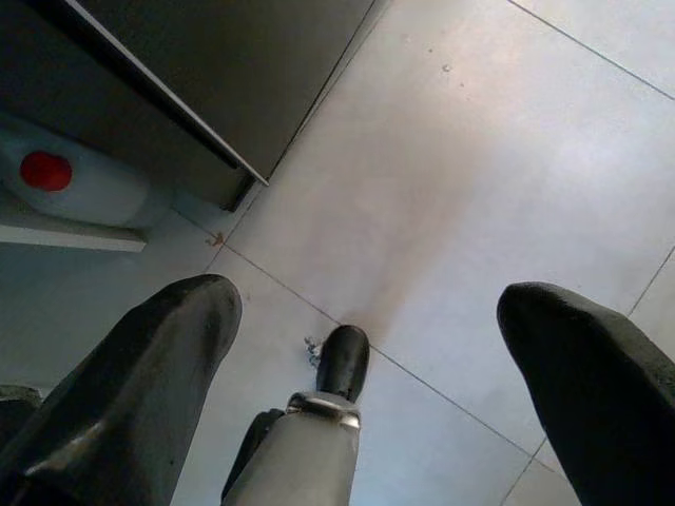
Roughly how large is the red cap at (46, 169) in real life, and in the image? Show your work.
Physical size ~ 4.1 cm
Edge pixels: (41, 189), (51, 153)
Size in pixels = sqrt((51 - 41)**2 + (189 - 153)**2) = 37 px
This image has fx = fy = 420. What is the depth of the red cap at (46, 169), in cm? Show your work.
Distance = focal length * physical size / size in pixels = 420 * 4.1 / 37 = 46.5 cm
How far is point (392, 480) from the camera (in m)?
0.655
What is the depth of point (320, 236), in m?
0.683
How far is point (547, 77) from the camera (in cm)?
67.4
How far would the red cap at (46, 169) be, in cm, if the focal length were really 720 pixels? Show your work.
Distance = focal length * physical size / size in pixels = 720 * 4.1 / 37 = 79.8 cm
